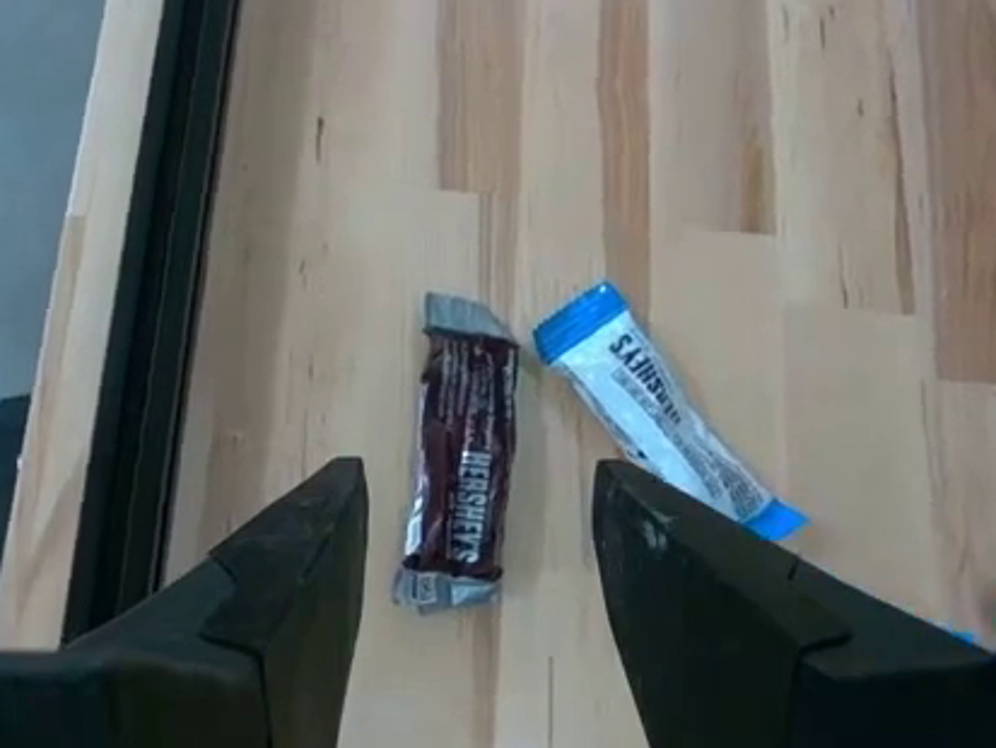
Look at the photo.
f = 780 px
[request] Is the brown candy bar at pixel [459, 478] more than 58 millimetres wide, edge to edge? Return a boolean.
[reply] False
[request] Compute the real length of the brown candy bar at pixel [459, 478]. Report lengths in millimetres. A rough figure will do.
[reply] The object referred to as the brown candy bar at pixel [459, 478] is roughly 88 millimetres long.
